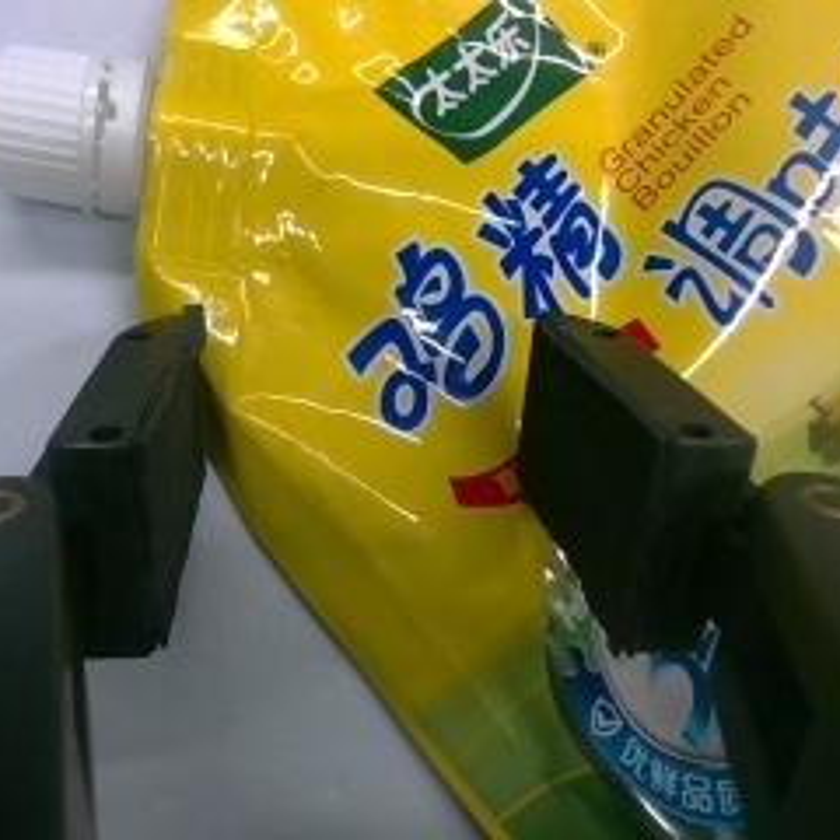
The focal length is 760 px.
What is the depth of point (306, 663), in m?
0.099
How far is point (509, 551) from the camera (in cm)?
8.6
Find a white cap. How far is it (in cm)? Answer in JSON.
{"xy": [64, 99], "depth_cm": 10.2}
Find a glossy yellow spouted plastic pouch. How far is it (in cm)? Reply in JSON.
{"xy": [743, 176], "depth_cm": 9.5}
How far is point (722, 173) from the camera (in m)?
0.095
